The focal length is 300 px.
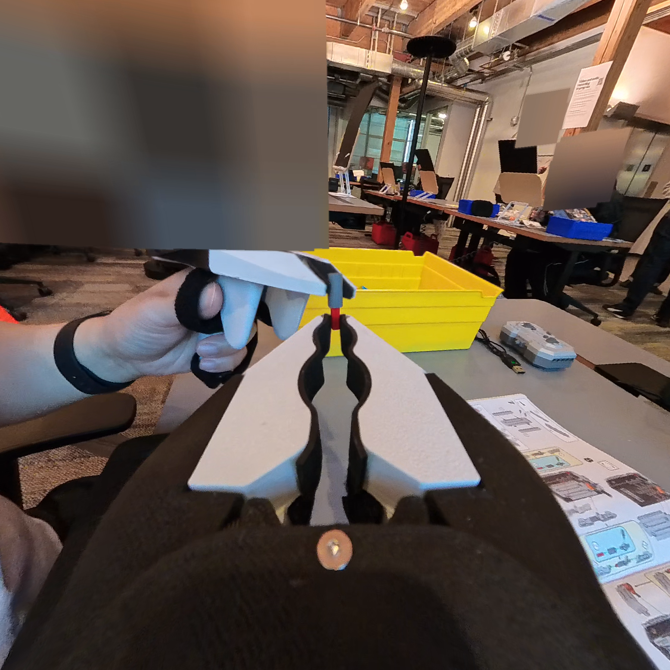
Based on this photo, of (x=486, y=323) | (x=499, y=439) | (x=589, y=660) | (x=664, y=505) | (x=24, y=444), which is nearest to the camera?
(x=589, y=660)

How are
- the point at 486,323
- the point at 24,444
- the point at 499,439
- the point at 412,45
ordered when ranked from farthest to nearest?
the point at 412,45 > the point at 486,323 > the point at 24,444 > the point at 499,439

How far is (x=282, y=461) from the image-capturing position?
6.8 cm

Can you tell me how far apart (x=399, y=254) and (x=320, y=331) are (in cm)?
49.1

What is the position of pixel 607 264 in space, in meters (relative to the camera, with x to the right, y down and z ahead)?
(2.060, -0.531, 2.244)

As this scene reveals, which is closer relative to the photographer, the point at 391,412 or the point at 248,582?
the point at 248,582

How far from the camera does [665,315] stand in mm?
2662

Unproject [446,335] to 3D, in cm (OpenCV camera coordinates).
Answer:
(16.2, 0.1, 43.4)

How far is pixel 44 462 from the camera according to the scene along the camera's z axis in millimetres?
977

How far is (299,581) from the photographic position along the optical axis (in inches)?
1.81

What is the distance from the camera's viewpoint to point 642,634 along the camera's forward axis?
6.47 inches

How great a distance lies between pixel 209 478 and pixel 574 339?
25.95 inches

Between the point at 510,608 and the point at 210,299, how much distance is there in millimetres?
167

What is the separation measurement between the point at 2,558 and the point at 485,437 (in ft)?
1.040

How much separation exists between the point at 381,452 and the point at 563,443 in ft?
1.056

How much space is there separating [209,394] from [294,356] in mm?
260

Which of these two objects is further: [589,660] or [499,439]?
[499,439]

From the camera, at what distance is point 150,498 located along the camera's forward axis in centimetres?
6.2

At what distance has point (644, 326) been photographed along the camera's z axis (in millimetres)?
2631

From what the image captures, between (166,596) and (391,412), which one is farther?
(391,412)

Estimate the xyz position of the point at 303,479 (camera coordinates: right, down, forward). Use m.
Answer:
(-0.007, 0.035, 0.072)

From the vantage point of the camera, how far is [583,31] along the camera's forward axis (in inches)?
169.87

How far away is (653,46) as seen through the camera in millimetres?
4245
